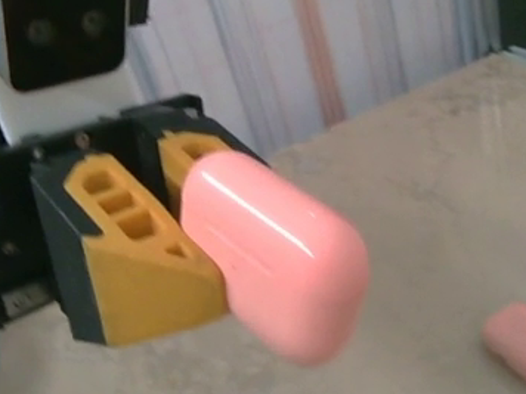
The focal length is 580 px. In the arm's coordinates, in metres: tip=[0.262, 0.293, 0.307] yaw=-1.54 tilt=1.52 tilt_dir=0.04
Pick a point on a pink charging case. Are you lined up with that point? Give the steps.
Pink charging case: at (291, 258)
Spot straight below the gripper: below the picture
Offset right in the picture ~ 0.000 m
Offset up in the picture ~ 0.041 m
Picture right, in the arm's axes = (cos(yaw), sin(yaw)) = (cos(-1.54), sin(-1.54)) = (0.031, -1.000)
Picture up, in the arm's axes = (-sin(yaw), cos(yaw)) = (1.000, 0.031)
Move = offset right * picture right + offset up * picture up = 0.000 * (0.031, -1.000) + 0.041 * (1.000, 0.031) = (0.041, 0.001) m
New position = tip + move = (0.262, 0.293) + (0.041, 0.001) = (0.303, 0.294) m
Length of the move = sqrt(0.041**2 + 0.001**2) = 0.041 m
Lined up (within 0.02 m)? 0.041 >= 0.02, so no
